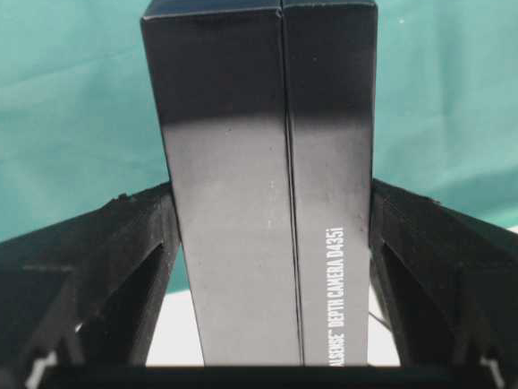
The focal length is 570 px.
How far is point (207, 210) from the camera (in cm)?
15.0
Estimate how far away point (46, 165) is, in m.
0.48
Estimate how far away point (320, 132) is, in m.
0.14
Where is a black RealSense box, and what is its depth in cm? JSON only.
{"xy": [267, 184], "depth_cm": 14.5}
